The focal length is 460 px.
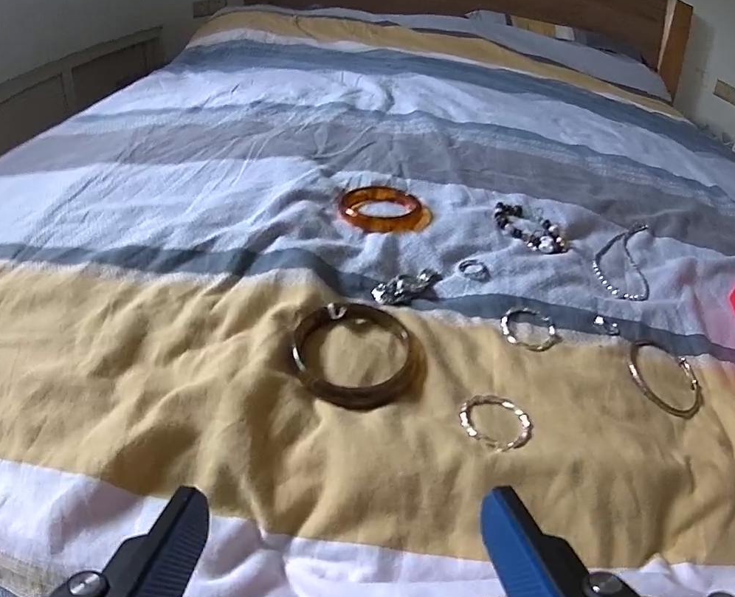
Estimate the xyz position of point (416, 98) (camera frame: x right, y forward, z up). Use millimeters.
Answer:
(89, 754, 361)

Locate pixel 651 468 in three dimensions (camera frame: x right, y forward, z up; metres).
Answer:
(0.159, 0.201, -0.086)

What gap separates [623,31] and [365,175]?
1748 mm

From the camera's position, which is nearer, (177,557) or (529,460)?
(177,557)

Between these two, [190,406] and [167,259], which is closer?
[190,406]

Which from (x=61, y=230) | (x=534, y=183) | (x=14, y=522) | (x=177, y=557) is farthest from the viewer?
(x=534, y=183)

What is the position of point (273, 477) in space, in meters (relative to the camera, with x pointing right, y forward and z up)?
(-0.046, 0.205, -0.087)

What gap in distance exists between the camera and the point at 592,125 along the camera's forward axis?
2.570 feet

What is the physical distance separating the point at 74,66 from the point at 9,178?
1.22m

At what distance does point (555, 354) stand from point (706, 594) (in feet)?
0.60

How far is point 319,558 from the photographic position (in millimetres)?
177

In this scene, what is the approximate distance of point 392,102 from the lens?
0.72m

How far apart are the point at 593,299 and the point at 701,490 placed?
0.17m

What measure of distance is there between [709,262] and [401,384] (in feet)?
1.36

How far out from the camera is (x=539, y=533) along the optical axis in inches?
3.42

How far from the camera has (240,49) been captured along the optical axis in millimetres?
1142

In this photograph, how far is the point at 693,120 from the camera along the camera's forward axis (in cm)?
160.0

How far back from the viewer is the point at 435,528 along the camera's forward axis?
0.19m

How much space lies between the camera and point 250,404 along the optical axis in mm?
226

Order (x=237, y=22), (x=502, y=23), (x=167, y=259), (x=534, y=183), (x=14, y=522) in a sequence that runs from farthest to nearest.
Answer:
(x=502, y=23), (x=237, y=22), (x=534, y=183), (x=167, y=259), (x=14, y=522)

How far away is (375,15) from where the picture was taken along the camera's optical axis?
135.7 cm

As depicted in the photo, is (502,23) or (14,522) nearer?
(14,522)

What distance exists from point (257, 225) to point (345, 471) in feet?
0.75
